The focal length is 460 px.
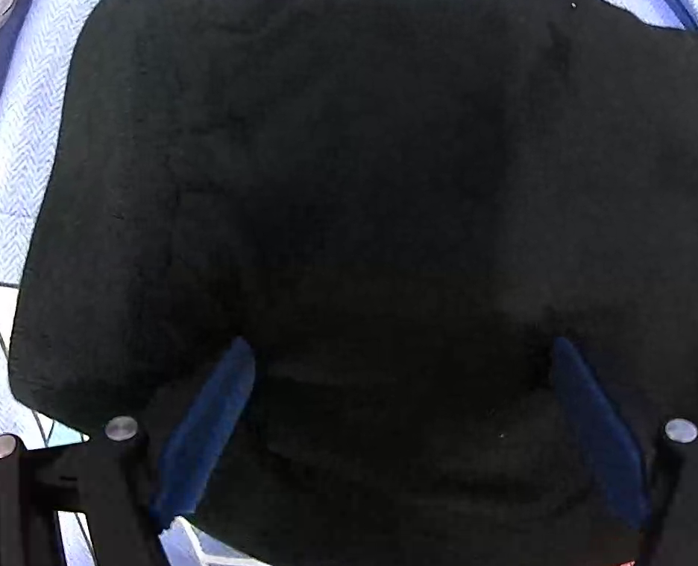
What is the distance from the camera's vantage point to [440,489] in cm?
13.3

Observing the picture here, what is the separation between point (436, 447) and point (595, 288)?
69 millimetres

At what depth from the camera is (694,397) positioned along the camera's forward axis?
0.444ft

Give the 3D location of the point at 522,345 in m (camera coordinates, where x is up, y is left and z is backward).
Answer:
(-0.020, -0.051, -0.128)

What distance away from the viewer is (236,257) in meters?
0.128

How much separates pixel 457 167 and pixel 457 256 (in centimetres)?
2.5

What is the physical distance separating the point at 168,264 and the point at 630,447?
0.123 m

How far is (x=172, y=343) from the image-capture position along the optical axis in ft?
0.410

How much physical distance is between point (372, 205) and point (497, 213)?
3.6cm

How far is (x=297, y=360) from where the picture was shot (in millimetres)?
131

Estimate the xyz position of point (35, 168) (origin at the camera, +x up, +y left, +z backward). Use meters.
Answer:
(0.036, 0.114, -0.133)

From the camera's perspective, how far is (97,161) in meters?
0.124

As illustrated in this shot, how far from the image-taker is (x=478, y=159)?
124 millimetres

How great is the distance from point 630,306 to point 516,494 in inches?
2.86

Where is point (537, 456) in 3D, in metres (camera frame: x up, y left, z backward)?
(-0.058, -0.058, -0.131)

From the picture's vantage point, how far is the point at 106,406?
0.404ft

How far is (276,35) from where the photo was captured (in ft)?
0.406

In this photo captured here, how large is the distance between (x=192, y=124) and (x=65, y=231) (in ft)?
0.173
